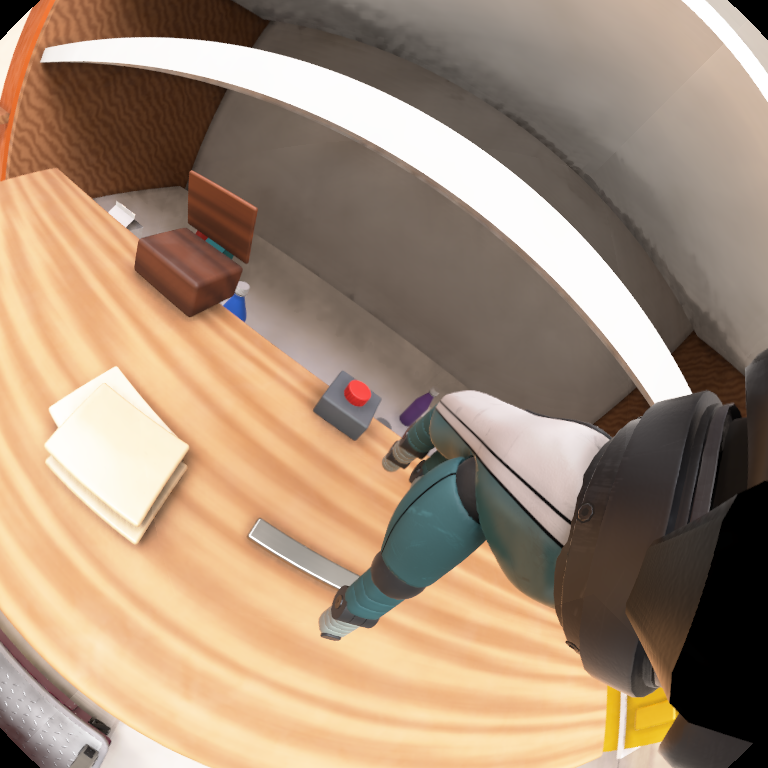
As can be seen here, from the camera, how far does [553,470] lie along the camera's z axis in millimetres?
58

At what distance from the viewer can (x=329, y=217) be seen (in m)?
1.198

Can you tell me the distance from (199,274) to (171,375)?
0.409ft

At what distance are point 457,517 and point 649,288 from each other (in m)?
1.502

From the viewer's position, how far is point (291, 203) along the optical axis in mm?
1196

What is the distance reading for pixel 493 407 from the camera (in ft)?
0.332

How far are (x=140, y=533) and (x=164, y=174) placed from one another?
1731 mm

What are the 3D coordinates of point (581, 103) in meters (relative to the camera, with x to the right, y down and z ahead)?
(0.451, -0.641, 0.395)

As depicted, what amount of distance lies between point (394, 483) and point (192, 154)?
1827mm

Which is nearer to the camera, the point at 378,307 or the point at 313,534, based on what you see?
the point at 313,534

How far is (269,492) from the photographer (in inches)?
9.73

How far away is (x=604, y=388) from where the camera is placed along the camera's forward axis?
125.0cm

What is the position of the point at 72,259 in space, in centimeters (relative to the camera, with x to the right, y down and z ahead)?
(-41.3, -16.5, 23.8)

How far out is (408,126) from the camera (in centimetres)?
20.8

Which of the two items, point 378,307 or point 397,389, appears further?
point 378,307

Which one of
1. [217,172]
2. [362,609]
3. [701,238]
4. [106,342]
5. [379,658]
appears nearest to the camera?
[362,609]

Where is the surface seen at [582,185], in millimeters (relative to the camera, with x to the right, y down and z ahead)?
(769, -769, 857)

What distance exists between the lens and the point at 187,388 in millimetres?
261

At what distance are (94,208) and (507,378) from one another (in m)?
1.545

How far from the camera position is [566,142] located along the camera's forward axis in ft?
2.113

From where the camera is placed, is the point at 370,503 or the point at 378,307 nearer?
the point at 370,503

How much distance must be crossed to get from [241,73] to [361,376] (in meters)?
0.874

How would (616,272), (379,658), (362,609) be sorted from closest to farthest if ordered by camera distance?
(362,609)
(379,658)
(616,272)
